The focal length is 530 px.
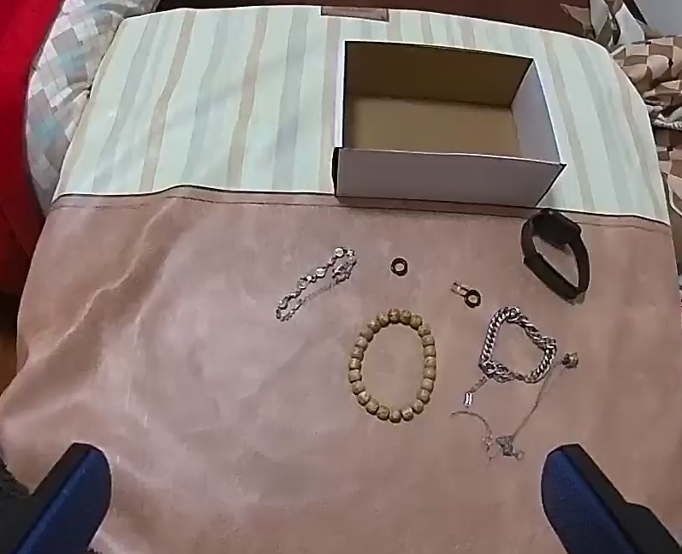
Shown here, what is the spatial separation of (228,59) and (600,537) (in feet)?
1.693

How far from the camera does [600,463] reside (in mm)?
355

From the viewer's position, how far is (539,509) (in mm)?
341

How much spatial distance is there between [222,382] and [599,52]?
538 mm

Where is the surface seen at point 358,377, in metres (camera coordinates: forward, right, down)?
(0.372, 0.013, 0.072)

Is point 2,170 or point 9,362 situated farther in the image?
point 9,362

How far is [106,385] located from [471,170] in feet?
1.057

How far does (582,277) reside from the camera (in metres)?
0.410

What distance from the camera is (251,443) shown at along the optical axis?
1.163 ft

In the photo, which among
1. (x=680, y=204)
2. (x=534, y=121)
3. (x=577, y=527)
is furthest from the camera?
(x=680, y=204)

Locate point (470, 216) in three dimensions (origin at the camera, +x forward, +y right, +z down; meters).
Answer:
(0.432, 0.109, -0.051)

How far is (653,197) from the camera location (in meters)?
0.453

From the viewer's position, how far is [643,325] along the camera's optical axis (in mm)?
401

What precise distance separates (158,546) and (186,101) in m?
0.389

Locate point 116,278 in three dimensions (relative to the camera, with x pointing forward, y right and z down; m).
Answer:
(0.392, -0.178, 0.000)

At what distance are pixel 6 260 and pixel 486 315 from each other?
1.826 ft

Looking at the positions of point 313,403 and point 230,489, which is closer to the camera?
point 230,489

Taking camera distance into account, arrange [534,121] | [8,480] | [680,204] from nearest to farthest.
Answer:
[8,480]
[534,121]
[680,204]

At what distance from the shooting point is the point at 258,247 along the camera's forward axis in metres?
0.413

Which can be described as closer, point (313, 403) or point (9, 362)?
point (313, 403)

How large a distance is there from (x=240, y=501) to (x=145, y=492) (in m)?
0.071

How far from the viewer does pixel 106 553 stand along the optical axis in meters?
0.313

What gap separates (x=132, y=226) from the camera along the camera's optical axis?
1.356 ft
